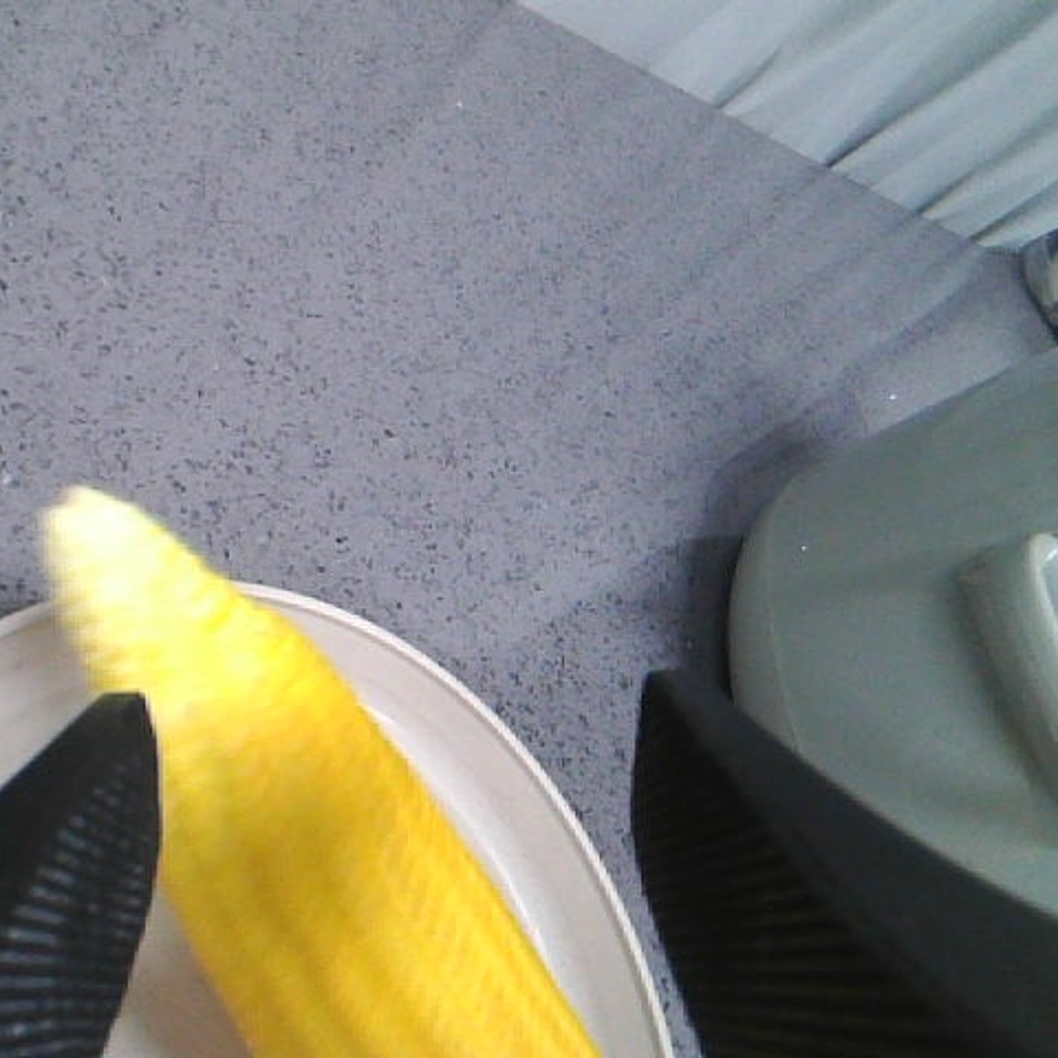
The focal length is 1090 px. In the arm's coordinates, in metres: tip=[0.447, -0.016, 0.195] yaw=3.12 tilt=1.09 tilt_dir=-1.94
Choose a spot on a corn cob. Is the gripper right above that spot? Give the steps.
Corn cob: pixel (349, 931)
Where the gripper would land: (15, 959)
Offset right in the image ≈ 0.032 m
Offset up in the image ≈ -0.003 m
Image right, in the arm's axes = (cos(yaw), sin(yaw)) = (cos(3.12), sin(3.12)) = (-1.000, 0.022)
Image up, in the arm's axes = (-sin(yaw), cos(yaw)) = (-0.022, -1.000)
Move = offset right · image right + offset up · image up = 0.032 · (-1.000, 0.022) + (-0.003) · (-0.022, -1.000) = (-0.032, 0.004) m
New position = tip + move = (0.447, -0.016) + (-0.032, 0.004) = (0.415, -0.012) m
Length of the move = √((-0.032)² + 0.004²) = 0.032 m
Lined up (within 0.02 m)? 0.032 ≥ 0.02, so no
